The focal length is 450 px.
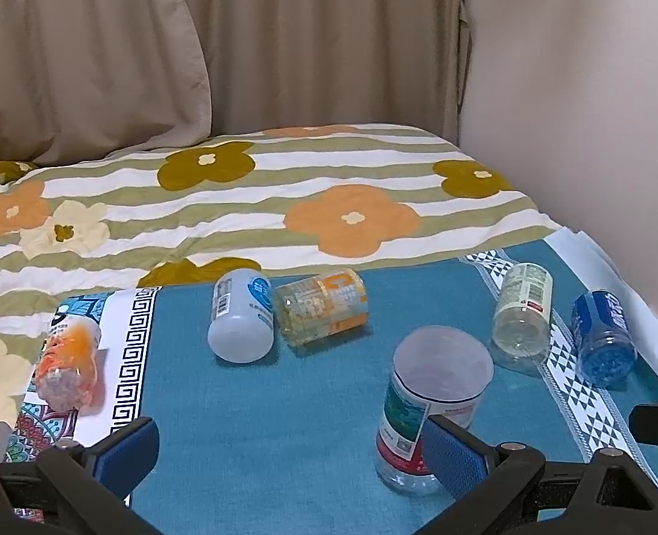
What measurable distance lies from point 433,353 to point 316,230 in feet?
2.282

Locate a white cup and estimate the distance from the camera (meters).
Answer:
(239,318), 0.388 meters

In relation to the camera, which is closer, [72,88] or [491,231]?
[491,231]

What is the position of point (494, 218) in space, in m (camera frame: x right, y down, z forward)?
(0.372, -0.116, 0.966)

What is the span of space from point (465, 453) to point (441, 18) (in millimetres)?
1621

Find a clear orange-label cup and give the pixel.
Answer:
[323,309]

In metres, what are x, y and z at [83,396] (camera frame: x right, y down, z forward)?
(-0.218, 0.111, 0.347)

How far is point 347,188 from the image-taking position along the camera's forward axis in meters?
1.082

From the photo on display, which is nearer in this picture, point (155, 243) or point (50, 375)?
point (50, 375)

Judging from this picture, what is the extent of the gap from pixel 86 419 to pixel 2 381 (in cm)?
41.0

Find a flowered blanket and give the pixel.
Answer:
[239,204]

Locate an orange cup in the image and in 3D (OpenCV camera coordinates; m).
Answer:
(70,367), at (-0.224, 0.082, 0.337)

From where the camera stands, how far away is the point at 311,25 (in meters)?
1.339

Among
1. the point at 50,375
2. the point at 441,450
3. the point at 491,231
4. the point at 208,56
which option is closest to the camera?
the point at 441,450

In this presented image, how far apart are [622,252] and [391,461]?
93.4 centimetres

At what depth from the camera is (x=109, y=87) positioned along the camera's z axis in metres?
1.238

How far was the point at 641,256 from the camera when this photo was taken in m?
0.861

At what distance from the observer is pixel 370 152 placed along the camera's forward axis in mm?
1248

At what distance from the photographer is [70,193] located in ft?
3.541

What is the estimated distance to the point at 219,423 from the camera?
0.361m

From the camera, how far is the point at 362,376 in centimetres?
40.9
